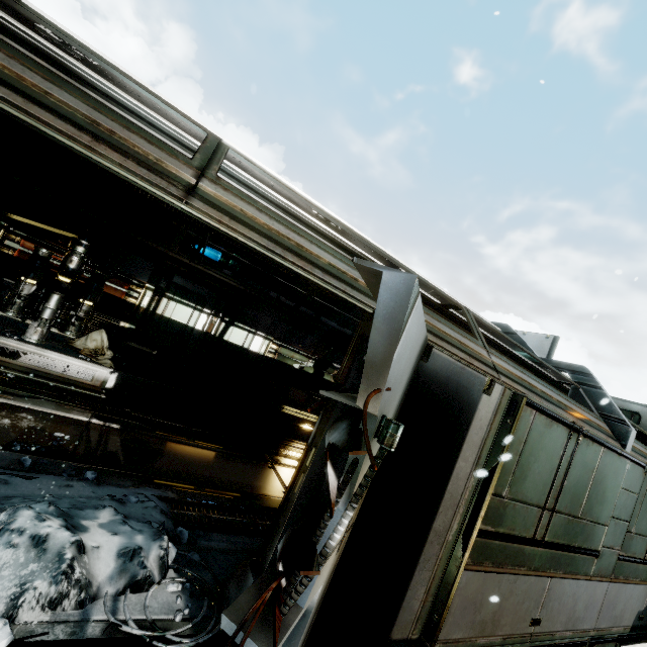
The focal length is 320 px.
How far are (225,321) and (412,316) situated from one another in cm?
921

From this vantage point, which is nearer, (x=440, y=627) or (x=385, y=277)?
(x=385, y=277)

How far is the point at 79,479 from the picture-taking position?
12.9 feet

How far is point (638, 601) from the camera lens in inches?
215

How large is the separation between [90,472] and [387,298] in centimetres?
465

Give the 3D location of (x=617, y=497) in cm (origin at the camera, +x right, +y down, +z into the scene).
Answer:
(420, 249, 462)

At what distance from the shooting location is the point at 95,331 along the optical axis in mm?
8164

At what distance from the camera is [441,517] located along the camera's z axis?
10.5 ft

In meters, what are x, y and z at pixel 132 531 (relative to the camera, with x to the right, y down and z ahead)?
(-1.71, 1.86, 2.90)

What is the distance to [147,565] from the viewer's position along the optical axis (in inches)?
102

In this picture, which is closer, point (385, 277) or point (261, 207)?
point (385, 277)

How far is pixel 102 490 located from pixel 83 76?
441 cm

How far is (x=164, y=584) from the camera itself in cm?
265

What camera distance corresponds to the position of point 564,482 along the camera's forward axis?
391cm

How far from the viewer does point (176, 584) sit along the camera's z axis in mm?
2643

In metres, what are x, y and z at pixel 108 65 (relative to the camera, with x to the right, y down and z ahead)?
(-1.62, -1.94, 2.43)

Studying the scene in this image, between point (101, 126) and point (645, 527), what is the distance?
8.58 m

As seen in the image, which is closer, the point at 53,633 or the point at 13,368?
the point at 53,633

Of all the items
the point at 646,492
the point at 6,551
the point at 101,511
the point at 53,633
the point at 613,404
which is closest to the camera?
the point at 53,633

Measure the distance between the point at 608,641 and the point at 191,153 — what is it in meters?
9.09

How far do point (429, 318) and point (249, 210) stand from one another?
6.87 ft

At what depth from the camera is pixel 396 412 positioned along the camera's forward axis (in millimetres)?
2561

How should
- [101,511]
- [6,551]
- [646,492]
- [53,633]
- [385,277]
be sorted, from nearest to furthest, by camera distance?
[385,277] → [53,633] → [6,551] → [101,511] → [646,492]
